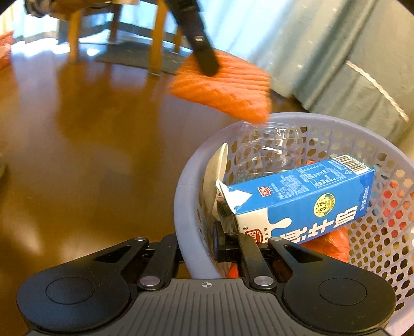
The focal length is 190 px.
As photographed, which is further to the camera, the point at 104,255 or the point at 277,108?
the point at 277,108

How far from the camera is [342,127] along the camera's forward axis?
15.8 cm

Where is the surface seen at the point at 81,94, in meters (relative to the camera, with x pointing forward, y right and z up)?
(0.423, -0.346, 0.230)

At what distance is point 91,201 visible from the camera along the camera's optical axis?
26.6cm

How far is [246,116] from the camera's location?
0.139 m

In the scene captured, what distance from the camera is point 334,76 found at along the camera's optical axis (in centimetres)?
62.6

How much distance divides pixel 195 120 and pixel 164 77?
0.864 ft

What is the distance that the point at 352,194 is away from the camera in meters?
0.109

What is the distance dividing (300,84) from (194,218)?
3.238 ft

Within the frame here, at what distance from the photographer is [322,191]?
0.107m

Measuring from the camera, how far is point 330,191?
0.352 feet

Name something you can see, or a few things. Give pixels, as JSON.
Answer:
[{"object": "basket", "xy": [181, 206]}]

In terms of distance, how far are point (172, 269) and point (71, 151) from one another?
356 millimetres

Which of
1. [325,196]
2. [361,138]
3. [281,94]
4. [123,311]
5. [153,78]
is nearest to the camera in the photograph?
[123,311]

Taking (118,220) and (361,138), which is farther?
(118,220)

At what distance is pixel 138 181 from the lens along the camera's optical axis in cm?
31.5

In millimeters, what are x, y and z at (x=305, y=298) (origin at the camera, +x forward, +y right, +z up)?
(43, 29, -35)

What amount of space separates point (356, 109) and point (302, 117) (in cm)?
66.4
